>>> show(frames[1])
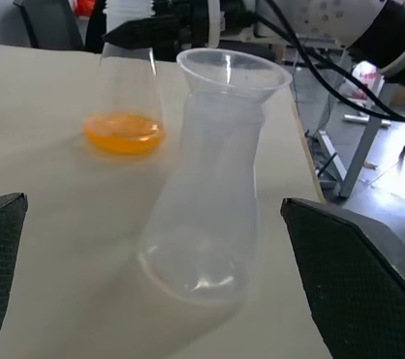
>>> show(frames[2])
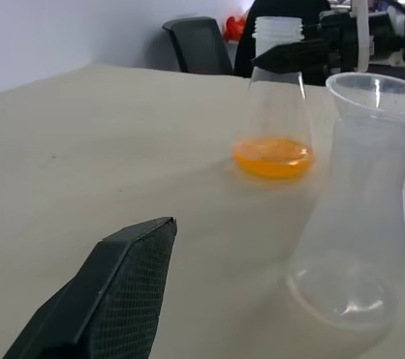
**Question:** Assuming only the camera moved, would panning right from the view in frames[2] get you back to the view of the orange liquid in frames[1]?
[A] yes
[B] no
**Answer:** A

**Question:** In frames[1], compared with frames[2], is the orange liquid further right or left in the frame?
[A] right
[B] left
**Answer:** B

